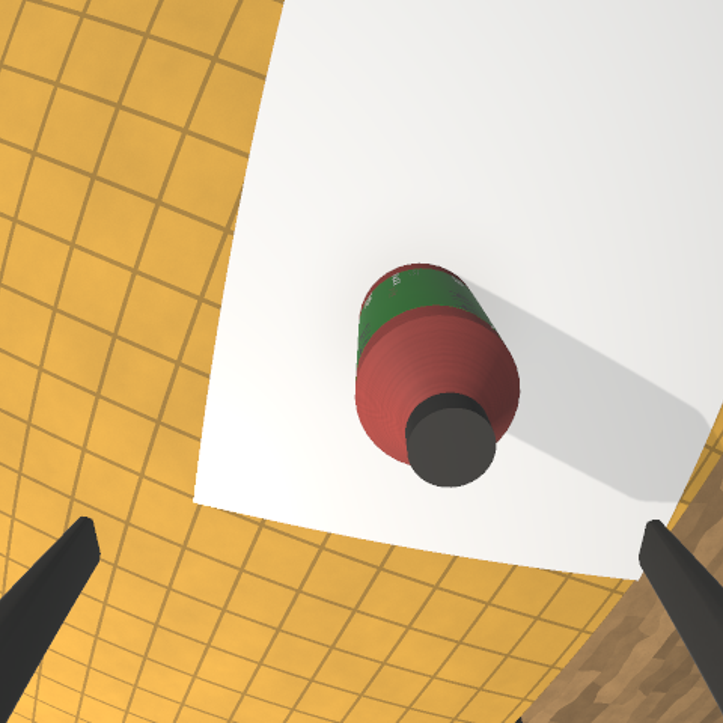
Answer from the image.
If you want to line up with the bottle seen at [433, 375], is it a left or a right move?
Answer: Right
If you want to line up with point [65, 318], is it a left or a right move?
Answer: Left
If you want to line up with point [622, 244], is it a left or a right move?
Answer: Right
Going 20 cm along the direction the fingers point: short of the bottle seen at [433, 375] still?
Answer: Nope
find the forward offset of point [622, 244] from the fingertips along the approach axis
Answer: 25.0 cm
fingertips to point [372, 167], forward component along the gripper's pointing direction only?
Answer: 24.9 cm
